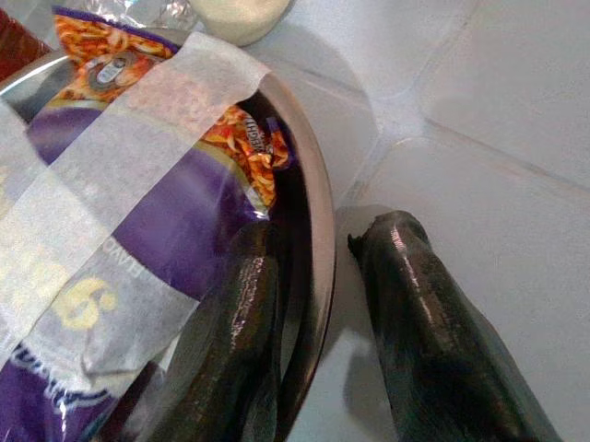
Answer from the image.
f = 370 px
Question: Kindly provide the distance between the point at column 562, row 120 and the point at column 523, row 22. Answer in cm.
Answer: Straight line: 3.7 cm.

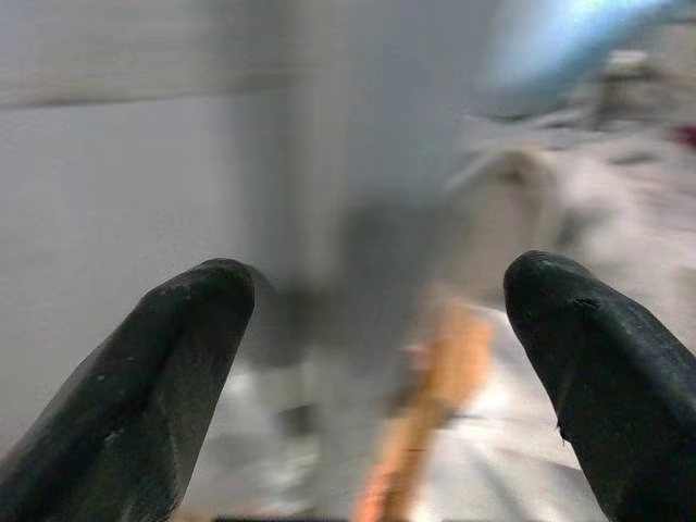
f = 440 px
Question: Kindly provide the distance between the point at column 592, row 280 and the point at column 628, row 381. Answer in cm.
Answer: Straight line: 2.4 cm.

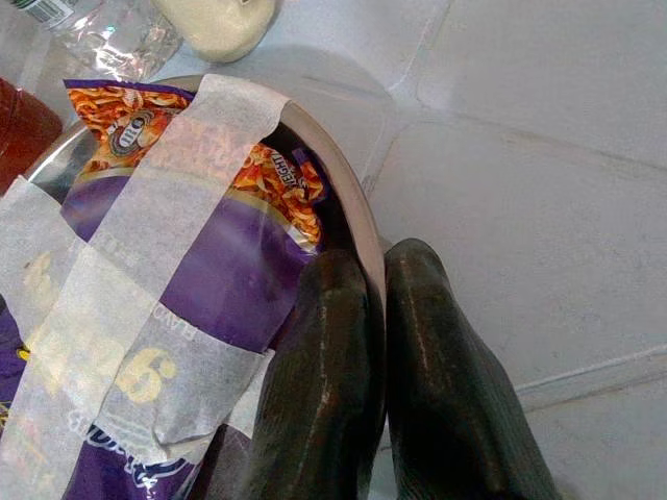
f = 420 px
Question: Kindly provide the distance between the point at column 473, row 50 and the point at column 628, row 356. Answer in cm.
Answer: Straight line: 10.0 cm.

